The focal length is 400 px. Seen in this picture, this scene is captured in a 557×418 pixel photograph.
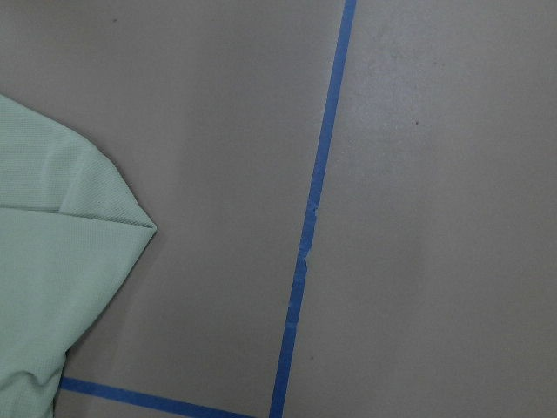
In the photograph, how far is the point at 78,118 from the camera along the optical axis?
367 mm

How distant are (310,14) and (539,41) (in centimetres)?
20.4

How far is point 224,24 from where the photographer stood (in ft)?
1.23

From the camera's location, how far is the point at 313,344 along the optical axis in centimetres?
32.1

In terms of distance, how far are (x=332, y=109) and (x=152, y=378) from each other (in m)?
0.27

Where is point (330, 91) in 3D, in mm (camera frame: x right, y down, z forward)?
(45, -103, 357)

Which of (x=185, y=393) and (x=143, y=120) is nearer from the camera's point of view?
(x=185, y=393)

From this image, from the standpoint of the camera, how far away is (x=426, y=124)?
1.136 feet

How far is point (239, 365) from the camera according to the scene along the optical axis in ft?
1.05

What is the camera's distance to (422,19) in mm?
363

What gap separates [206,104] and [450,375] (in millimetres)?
302

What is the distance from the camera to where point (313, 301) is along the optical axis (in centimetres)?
32.6

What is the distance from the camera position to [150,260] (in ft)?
1.11

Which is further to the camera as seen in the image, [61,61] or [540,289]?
[61,61]

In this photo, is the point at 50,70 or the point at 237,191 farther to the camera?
the point at 50,70

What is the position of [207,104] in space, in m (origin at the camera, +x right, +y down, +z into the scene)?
(-0.065, -0.093, 0.361)

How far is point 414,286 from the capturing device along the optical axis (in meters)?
0.32

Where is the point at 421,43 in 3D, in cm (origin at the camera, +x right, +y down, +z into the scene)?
(12.7, -14.6, 35.9)

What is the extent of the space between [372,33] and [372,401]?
31.2cm

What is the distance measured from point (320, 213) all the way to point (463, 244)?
118mm

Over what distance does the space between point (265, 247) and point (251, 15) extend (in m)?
0.22
